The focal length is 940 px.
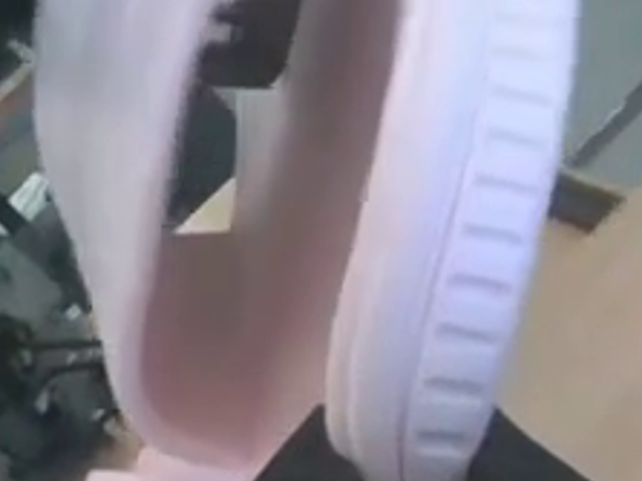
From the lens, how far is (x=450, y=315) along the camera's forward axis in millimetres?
89

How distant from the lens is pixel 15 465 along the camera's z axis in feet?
2.327

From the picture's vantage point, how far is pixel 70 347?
2.435ft

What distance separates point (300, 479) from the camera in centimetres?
8.2

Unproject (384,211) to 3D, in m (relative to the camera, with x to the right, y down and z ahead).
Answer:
(0.006, -0.003, 0.088)

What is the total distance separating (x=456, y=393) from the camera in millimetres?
89

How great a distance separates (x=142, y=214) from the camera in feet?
0.427

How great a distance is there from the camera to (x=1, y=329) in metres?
0.685

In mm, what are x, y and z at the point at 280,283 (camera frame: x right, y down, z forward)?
(-6, 7, 140)

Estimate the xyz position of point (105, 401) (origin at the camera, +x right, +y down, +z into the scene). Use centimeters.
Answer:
(-17.0, 12.7, 72.7)

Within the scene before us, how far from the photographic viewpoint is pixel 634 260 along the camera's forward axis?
12.08 inches

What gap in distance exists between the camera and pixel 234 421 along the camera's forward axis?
14.0 cm
